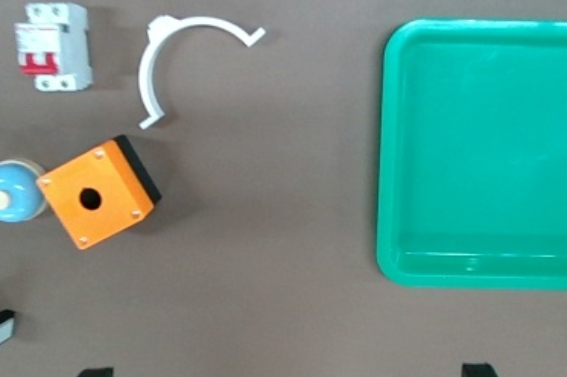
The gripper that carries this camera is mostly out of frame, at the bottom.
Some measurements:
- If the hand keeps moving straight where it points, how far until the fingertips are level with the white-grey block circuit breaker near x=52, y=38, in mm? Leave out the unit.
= 360
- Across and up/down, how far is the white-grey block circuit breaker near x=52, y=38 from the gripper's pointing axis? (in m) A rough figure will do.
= left by 0.22; up by 0.13
